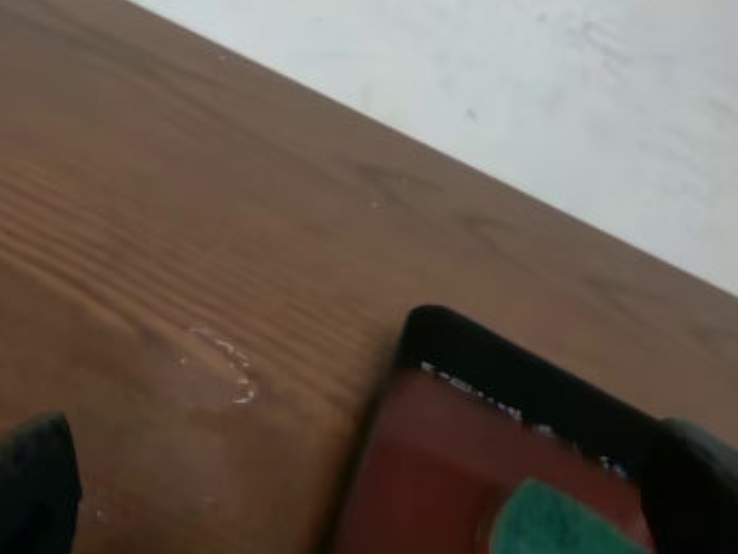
<question>Sideways adjustment for the green sponge at [561, 550] in m?</question>
<answer>right 0.078 meters</answer>
<question>vertical distance from gripper axis to the green sponge at [561, 550] (tool frame) in m?</question>
<answer>down 0.167 meters</answer>
<question>Question for the scene: gripper goes 0.18 meters ahead in its facing direction — is the green sponge at [561, 550] still beyond it?</question>
<answer>nope</answer>
